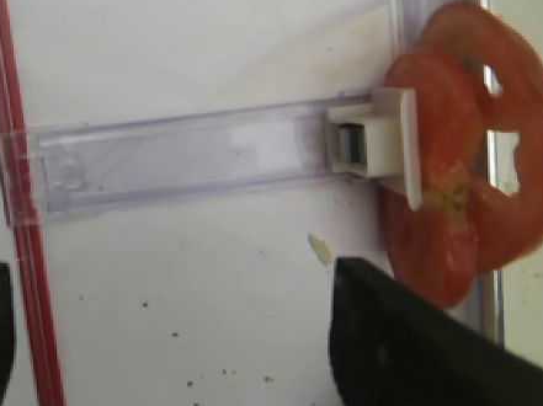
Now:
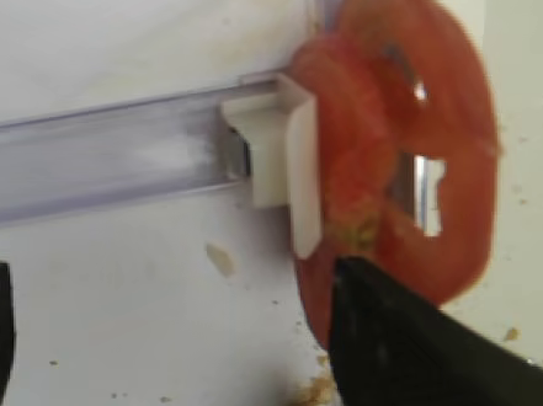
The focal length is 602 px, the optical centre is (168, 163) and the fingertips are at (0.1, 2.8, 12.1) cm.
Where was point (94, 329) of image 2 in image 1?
[211, 305]
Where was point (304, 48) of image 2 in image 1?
[398, 60]
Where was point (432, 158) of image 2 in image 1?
[509, 131]
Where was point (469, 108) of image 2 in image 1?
[537, 86]
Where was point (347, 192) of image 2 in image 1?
[444, 161]
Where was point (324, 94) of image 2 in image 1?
[421, 86]
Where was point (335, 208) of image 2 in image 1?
[434, 176]
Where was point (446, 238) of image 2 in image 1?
[524, 194]
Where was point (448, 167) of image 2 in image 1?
[522, 137]
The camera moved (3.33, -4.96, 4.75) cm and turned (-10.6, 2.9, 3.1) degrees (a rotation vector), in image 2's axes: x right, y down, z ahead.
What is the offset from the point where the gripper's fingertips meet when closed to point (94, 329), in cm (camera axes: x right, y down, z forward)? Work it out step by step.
In image 1: (211, 305)
Lens distortion: small
Corrected for the turn = (211, 305) rotated by (10.6, -2.9, -3.1) degrees = (184, 189)
Shift in y = 189 - 329 = -140 px
Pixels from centre = 189 - 163 = 26 px
Depth = (focal length × move down - pixels from centre × move ahead) / shift = (602 × (-4.96) - 26 × 4.75) / (-140) = (-2985.92 - 123.5) / (-140) = -3109.42 / (-140) = 22.2 cm
Right of the camera = (x - centre x) × depth / focal length = (94 - 168) × 22.2 / 602 = -2.7 cm
Down from the camera = (y - centre y) × depth / focal length = (329 - 163) × 22.2 / 602 = 6.1 cm
From the fingertips = (right, down, depth) - fingertips = (-2.7, 6.1, 22.2) - (0.1, 2.8, 12.1) = (-2.8, 3.3, 10.1) cm
Between the fingers? no
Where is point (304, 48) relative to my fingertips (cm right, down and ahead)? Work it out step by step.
In image 1: (398, 60)
Lens distortion: small
Corrected for the turn = (398, 60) rotated by (10.6, -2.9, -3.1) degrees = (366, -69)
Shift in y = -69 - 48 = -117 px
Pixels from centre = -69 - 163 = -232 px
Depth = (focal length × move down - pixels from centre × move ahead) / shift = (602 × (-4.96) - (-232) × 4.75) / (-117) = (-2985.92 - (-1102)) / (-117) = -1883.92 / (-117) = 16.1 cm
Right of the camera = (x - centre x) × depth / focal length = (304 - 168) × 16.1 / 602 = 3.6 cm
Down from the camera = (y - centre y) × depth / focal length = (48 - 163) × 16.1 / 602 = -3.1 cm
From the fingertips = (right, down, depth) - fingertips = (3.6, -3.1, 16.1) - (0.1, 2.8, 12.1) = (3.5, -5.9, 4.0) cm
Between the fingers? no
